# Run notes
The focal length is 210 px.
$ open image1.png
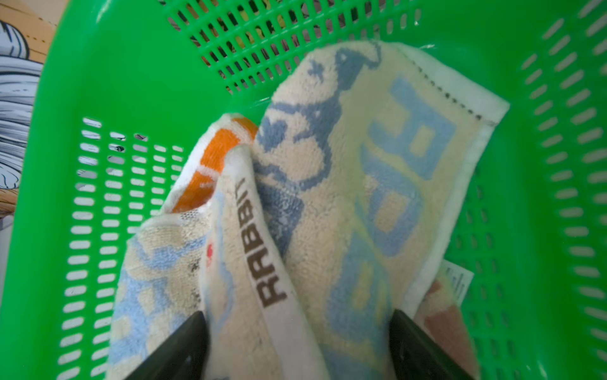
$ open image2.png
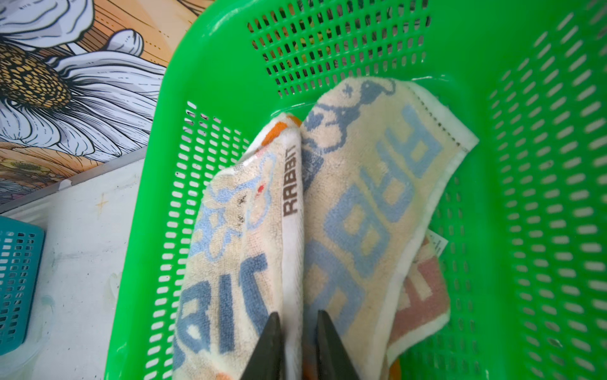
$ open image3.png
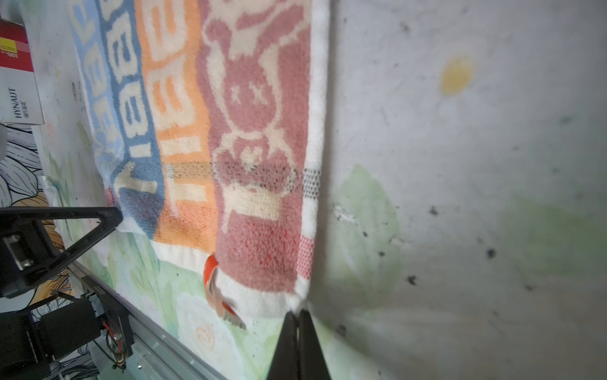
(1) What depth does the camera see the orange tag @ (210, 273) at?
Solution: 12.3 cm
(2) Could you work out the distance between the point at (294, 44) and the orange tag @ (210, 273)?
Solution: 11.4 cm
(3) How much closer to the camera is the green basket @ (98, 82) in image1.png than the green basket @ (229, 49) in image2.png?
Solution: 5.5 cm
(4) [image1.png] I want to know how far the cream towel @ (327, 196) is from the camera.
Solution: 7.8 cm
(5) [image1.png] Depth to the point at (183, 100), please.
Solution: 15.1 cm
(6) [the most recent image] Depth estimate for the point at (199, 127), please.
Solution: 11.4 cm
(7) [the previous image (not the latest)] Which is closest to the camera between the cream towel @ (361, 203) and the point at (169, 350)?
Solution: the cream towel @ (361, 203)
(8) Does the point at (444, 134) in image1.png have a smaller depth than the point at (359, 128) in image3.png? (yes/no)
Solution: no
